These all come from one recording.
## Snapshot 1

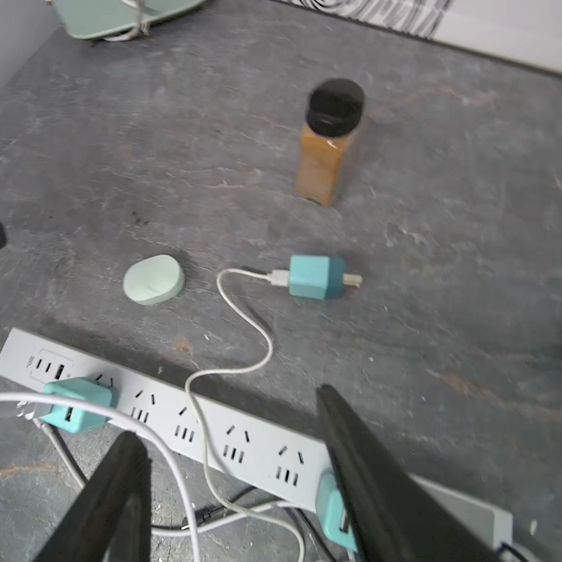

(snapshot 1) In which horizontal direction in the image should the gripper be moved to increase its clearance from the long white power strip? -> Right.
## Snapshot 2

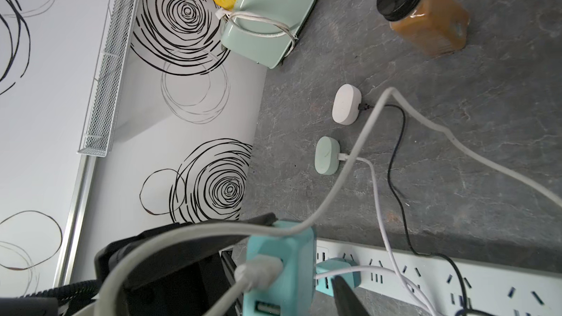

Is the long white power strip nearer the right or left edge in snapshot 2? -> Right.
